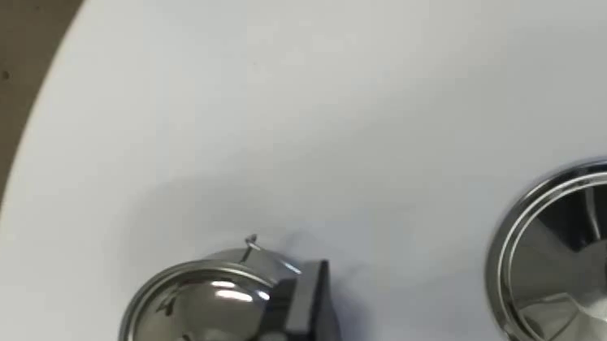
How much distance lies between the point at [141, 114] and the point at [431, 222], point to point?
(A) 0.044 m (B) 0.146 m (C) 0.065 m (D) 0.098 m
(B)
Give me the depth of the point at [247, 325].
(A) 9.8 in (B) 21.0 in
(A)
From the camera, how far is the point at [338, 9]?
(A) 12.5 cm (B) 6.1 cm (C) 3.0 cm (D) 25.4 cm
(D)
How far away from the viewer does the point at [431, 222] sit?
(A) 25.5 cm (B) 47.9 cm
(A)
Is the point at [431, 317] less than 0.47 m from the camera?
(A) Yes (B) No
(A)
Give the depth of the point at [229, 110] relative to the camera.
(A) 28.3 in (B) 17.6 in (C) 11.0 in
(C)
